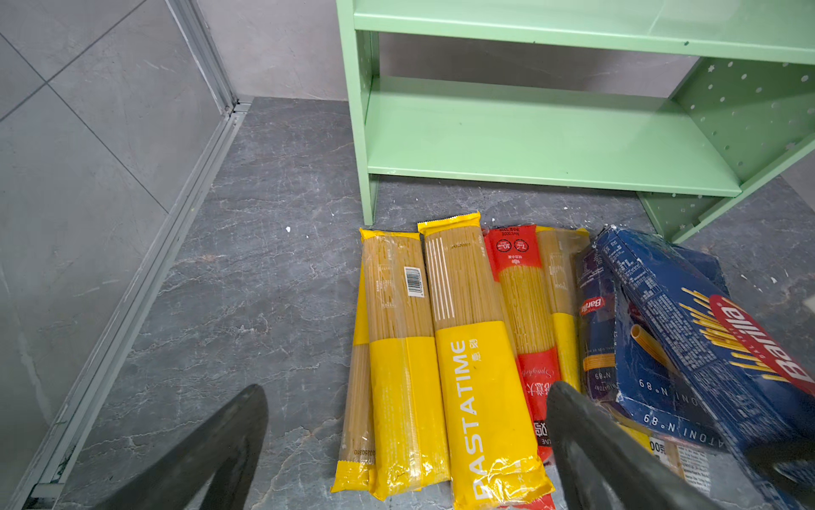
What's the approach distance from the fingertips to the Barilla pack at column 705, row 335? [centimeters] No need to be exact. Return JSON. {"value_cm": 12}
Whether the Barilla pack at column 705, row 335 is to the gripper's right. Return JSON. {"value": true}
